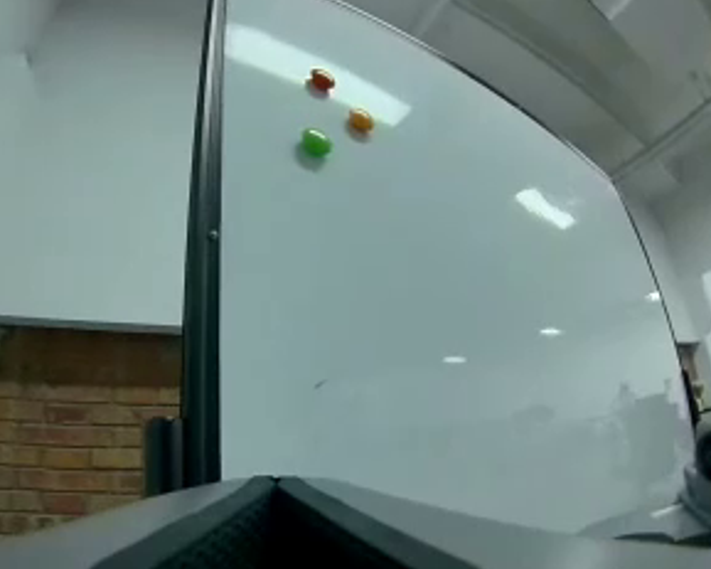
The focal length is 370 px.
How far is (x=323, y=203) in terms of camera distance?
28.7cm

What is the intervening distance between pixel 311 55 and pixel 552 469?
49.3 centimetres

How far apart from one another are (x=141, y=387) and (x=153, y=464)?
0.859 metres

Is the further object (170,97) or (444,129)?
(170,97)

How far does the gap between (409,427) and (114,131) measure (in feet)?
3.874

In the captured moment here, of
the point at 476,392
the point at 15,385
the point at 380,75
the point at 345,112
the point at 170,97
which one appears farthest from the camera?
the point at 170,97

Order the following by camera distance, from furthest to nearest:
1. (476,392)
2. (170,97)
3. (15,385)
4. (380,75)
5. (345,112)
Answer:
(170,97)
(15,385)
(380,75)
(345,112)
(476,392)

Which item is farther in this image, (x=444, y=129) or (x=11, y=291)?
(x=11, y=291)

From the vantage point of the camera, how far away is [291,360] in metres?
0.219

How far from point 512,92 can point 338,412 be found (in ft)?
9.242

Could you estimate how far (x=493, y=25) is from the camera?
76.08 inches

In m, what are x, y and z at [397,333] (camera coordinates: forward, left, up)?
(0.277, -0.031, -0.036)

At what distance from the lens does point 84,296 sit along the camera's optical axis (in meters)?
0.751

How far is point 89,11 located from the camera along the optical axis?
3.510ft

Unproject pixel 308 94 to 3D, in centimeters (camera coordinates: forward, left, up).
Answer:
(33.9, 4.0, 18.4)

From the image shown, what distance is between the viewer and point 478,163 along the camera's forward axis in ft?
1.580

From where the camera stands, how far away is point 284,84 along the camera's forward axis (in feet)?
1.067

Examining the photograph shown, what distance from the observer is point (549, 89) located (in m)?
2.427

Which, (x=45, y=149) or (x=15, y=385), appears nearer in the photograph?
(x=15, y=385)

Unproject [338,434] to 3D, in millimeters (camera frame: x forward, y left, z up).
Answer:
(218, 8, -92)

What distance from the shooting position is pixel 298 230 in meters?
0.262

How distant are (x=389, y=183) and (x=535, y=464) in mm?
293

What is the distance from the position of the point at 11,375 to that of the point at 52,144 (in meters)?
0.675
